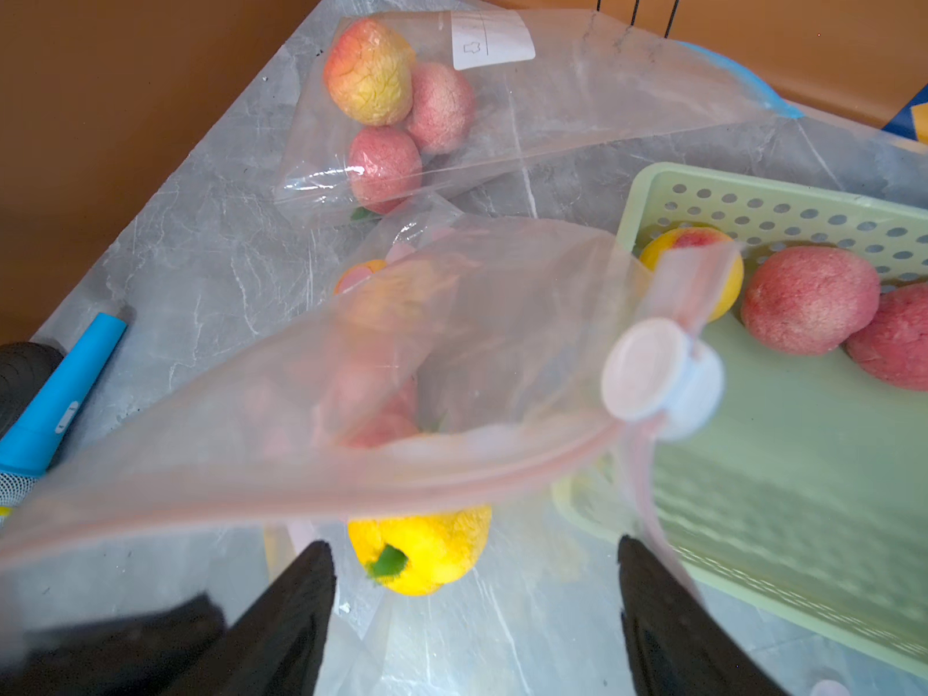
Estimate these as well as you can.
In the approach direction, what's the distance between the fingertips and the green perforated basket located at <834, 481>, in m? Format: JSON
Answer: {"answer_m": 0.124}
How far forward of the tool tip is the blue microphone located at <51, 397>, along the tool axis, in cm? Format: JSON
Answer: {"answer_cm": 20.1}
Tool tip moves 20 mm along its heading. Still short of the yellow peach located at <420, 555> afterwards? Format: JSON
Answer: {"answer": true}
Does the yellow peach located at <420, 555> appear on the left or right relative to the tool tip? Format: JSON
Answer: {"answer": "left"}
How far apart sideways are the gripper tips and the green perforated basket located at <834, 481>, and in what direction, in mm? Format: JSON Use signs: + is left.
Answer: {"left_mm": -228}
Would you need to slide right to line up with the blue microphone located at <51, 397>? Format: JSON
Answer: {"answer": false}
